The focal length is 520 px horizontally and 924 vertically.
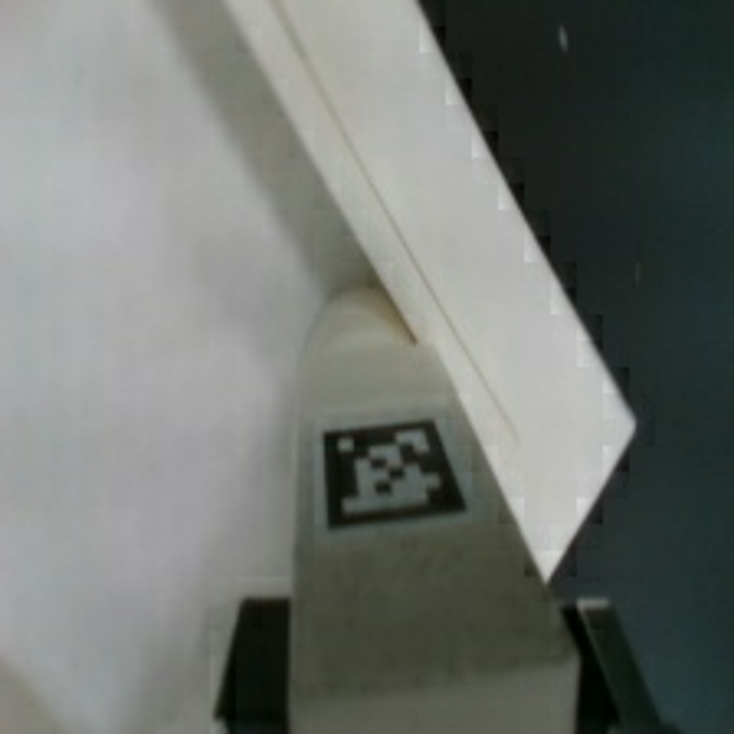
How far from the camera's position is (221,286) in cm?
13.9

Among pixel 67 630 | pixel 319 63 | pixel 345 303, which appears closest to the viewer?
pixel 319 63

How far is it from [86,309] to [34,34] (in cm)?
4.0

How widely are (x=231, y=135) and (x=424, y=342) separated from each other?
0.059 m

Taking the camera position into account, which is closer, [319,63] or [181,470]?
[319,63]

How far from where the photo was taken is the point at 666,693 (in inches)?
6.68

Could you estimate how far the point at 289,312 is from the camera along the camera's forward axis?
0.141m

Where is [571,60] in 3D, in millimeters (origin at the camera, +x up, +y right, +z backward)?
(45, 53, -138)

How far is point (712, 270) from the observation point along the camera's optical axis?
5.87 inches

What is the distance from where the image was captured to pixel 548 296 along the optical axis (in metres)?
0.117

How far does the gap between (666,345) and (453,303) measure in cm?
7.7

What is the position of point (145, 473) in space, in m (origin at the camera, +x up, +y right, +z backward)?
(-0.018, -0.063, -0.145)

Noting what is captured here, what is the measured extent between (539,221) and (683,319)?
4.7cm

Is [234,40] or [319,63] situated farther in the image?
[234,40]

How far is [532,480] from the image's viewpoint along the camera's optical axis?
12.3 centimetres

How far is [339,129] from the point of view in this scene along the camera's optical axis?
0.357ft

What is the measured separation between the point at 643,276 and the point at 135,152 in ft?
0.457

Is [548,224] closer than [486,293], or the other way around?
[486,293]

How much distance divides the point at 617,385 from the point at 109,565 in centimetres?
15.0

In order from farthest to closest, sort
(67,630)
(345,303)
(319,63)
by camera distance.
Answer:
(67,630) > (345,303) > (319,63)

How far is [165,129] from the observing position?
132 mm

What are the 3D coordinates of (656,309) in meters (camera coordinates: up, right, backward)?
(0.008, 0.082, -0.150)

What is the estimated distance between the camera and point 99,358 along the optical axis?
14.0 cm
